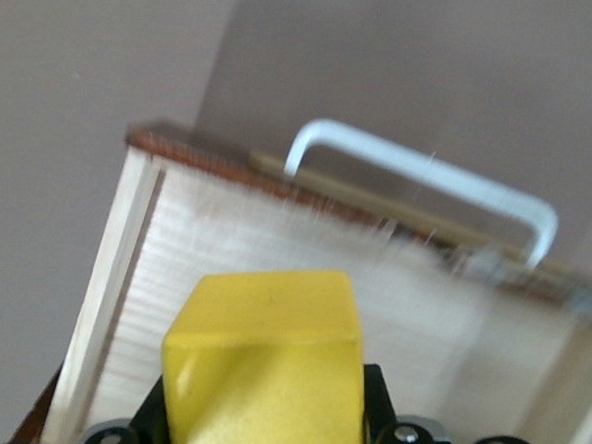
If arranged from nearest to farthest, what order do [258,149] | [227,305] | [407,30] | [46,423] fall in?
1. [227,305]
2. [46,423]
3. [407,30]
4. [258,149]

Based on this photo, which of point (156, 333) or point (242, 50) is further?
point (242, 50)

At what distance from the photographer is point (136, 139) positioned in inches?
9.48

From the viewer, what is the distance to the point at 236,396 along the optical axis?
0.122 metres

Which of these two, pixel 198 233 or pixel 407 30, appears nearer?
pixel 198 233

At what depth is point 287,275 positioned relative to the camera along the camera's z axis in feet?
0.526

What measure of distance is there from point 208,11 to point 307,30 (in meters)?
0.075

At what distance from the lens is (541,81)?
0.394m

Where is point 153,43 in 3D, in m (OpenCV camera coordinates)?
(-0.108, -0.136, 0.382)

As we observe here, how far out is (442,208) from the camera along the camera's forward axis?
1.427ft

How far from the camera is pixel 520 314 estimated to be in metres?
0.347

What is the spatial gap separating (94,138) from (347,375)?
0.351m

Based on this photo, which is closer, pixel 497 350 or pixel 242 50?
pixel 497 350

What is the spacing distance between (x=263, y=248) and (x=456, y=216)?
195 millimetres

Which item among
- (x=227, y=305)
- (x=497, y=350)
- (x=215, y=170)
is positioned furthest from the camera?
(x=497, y=350)

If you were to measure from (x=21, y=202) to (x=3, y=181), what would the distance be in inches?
0.86

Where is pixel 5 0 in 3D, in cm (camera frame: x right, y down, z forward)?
(-21.5, -16.4, 37.1)

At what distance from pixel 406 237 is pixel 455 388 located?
15.5 centimetres

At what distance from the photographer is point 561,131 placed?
16.12 inches

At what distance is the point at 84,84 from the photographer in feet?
1.289

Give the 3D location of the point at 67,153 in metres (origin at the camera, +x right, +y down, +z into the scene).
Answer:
(-0.186, -0.056, 0.413)

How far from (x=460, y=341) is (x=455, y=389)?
0.040 metres

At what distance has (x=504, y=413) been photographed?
373 millimetres
